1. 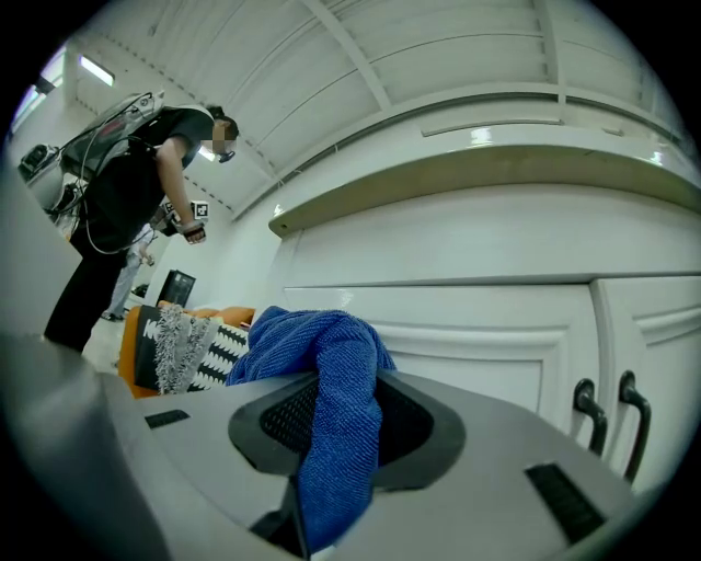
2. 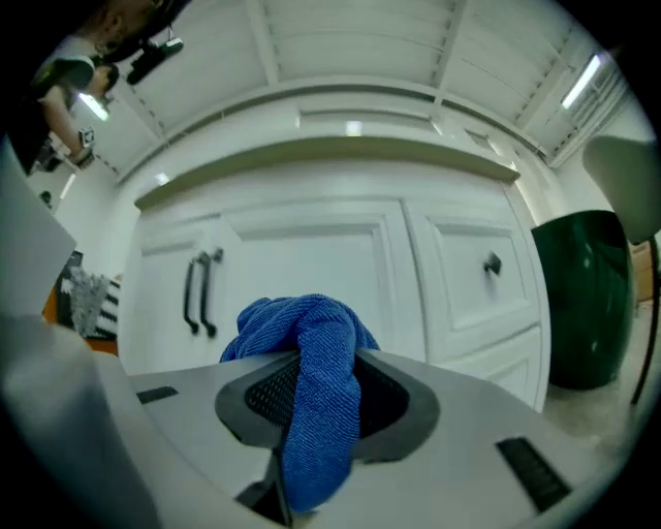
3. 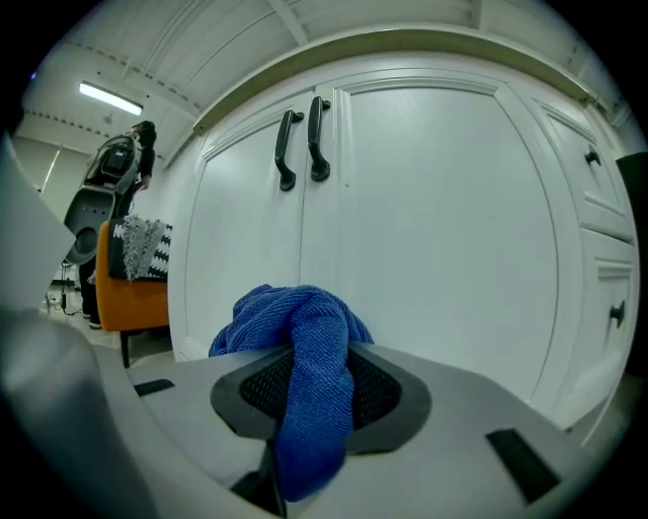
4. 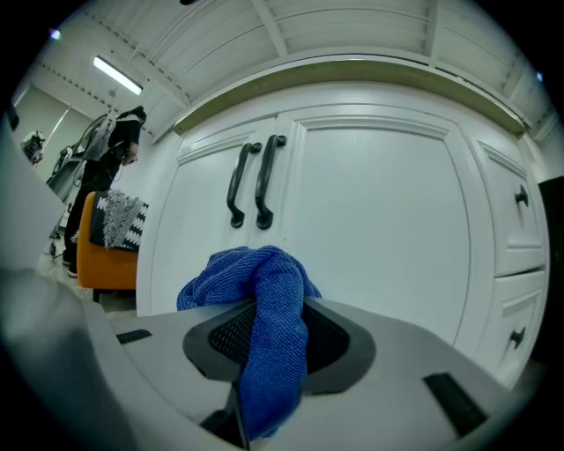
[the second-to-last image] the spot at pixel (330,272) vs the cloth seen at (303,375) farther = the spot at pixel (330,272)
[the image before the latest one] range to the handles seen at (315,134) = 11 cm
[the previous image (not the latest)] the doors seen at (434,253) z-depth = 9 cm
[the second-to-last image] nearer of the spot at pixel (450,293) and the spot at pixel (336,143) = the spot at pixel (450,293)
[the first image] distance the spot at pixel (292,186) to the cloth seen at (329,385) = 239 cm
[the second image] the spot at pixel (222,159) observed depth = 21 cm
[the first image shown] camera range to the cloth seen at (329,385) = 8 cm
